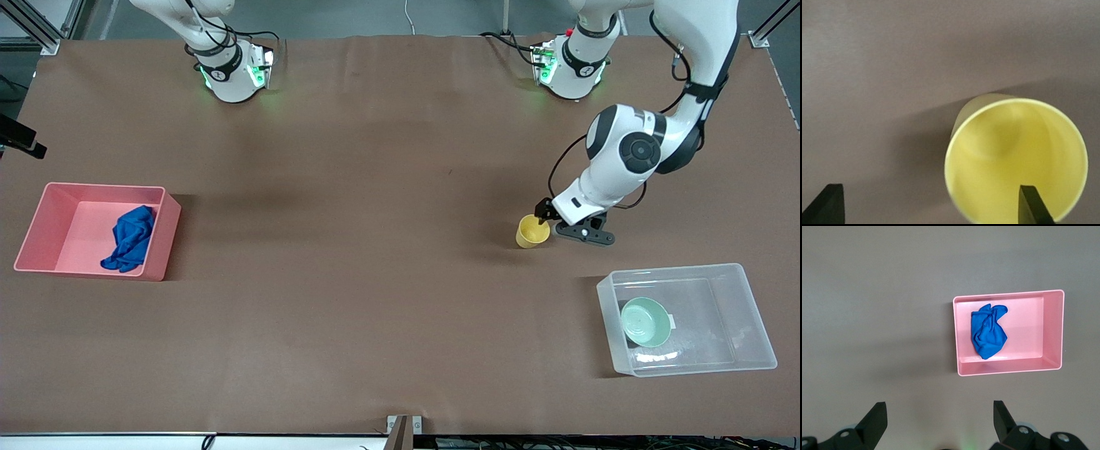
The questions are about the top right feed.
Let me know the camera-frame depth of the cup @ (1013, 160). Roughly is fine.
24 cm

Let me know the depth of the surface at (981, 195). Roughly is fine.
21 cm

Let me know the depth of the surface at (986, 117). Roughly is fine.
24 cm

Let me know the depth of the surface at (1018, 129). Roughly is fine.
24 cm

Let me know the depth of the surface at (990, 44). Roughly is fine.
24 cm

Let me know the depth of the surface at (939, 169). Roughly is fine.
26 cm

